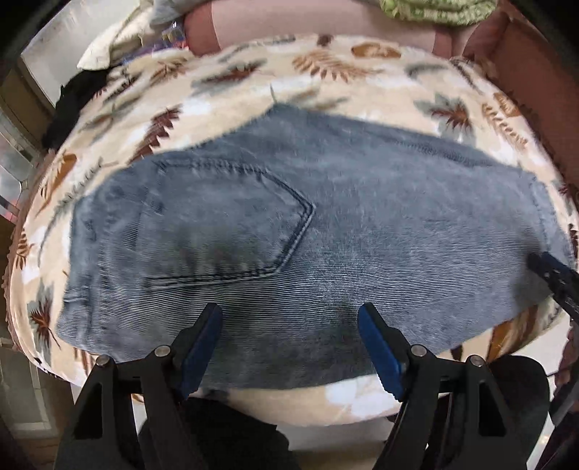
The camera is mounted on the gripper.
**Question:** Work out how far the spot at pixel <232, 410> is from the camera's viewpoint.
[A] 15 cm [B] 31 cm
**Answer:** A

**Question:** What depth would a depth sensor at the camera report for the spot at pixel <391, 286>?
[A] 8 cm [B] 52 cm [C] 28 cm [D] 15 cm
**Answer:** D

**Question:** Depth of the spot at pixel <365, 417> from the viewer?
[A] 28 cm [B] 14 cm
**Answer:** B

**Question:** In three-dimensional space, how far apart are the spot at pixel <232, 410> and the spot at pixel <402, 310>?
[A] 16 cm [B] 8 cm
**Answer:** A

